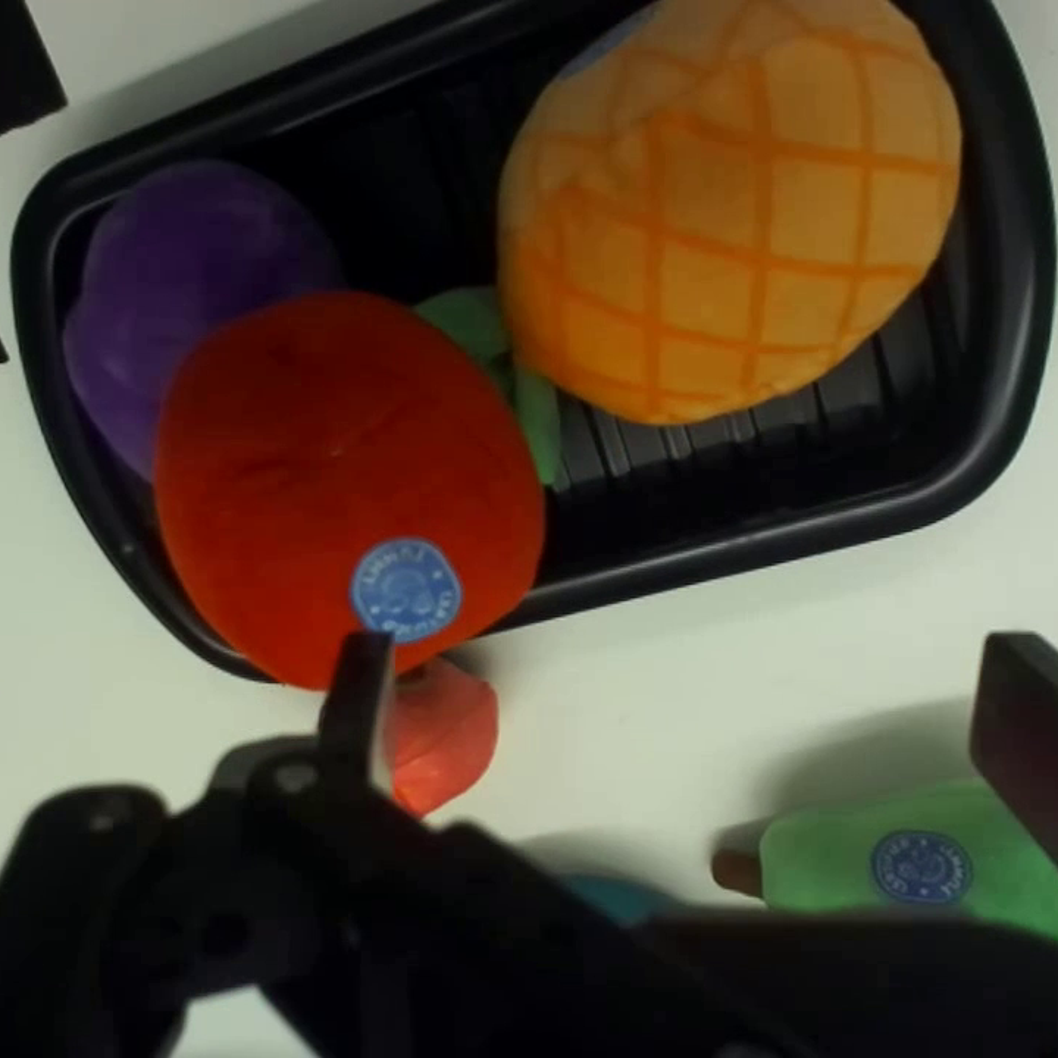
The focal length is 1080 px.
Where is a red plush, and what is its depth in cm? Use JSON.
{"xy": [344, 479], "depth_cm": 19.6}
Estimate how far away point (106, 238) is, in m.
0.253
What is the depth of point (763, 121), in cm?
18.8
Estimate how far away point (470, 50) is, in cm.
24.9
